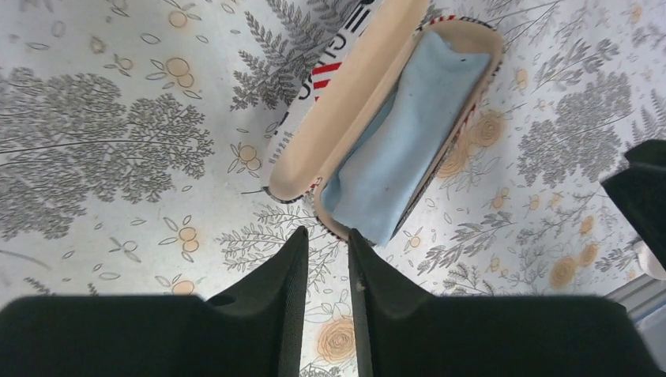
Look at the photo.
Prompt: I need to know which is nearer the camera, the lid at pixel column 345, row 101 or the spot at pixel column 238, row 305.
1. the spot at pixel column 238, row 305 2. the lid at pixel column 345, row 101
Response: 1. the spot at pixel column 238, row 305

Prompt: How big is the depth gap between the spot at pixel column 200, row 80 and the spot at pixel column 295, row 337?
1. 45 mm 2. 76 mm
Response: 2. 76 mm

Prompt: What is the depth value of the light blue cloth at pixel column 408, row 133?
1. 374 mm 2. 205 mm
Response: 2. 205 mm

